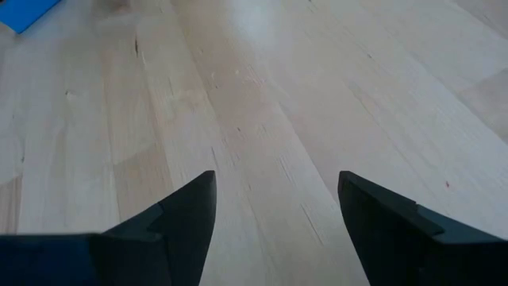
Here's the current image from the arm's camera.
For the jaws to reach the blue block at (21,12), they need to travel 321 mm left, 98 mm up and 286 mm forward.
